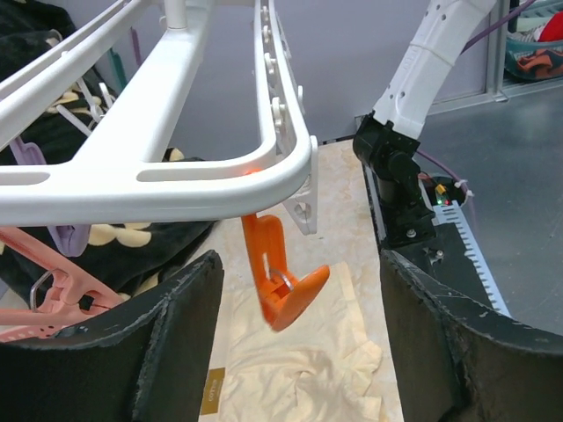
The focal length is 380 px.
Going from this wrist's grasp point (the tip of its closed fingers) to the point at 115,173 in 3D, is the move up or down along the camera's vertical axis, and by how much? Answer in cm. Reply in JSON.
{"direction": "up", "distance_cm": 3.1}

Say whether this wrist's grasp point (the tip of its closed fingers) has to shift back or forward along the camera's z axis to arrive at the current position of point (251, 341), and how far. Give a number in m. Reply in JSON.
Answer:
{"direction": "forward", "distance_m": 0.353}

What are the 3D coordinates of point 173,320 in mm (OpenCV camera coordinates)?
(-27, 27, 96)

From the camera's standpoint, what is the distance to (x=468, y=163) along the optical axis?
642 millimetres

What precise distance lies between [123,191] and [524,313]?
468 millimetres

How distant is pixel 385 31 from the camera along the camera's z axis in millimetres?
752

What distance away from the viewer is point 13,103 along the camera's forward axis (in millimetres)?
168

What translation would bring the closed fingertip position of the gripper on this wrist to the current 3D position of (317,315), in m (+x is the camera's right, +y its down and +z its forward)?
(0.040, 0.119, 0.355)

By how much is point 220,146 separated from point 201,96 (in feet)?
0.423

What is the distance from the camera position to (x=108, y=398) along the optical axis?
6.6 cm

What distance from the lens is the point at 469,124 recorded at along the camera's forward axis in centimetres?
72.5

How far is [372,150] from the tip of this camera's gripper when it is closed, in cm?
39.9

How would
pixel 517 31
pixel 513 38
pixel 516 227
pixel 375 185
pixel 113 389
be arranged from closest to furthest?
pixel 113 389
pixel 516 227
pixel 375 185
pixel 513 38
pixel 517 31

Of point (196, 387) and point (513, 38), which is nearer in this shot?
point (196, 387)

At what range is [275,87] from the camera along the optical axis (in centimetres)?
17.5

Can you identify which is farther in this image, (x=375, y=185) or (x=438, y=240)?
(x=375, y=185)

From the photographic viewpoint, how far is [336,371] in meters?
0.437

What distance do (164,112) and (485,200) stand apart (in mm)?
542

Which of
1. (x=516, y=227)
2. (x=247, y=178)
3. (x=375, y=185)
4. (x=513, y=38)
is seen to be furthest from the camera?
(x=513, y=38)

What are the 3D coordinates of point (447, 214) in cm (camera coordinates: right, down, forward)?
(25.5, 0.6, 57.0)

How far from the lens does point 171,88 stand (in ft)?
0.617

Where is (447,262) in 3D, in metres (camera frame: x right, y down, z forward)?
(0.224, 0.069, 0.502)

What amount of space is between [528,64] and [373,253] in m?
0.547

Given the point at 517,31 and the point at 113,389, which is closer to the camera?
the point at 113,389

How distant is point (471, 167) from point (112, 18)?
58.2 centimetres

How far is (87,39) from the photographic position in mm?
233

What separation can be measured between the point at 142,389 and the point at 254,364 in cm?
42.5
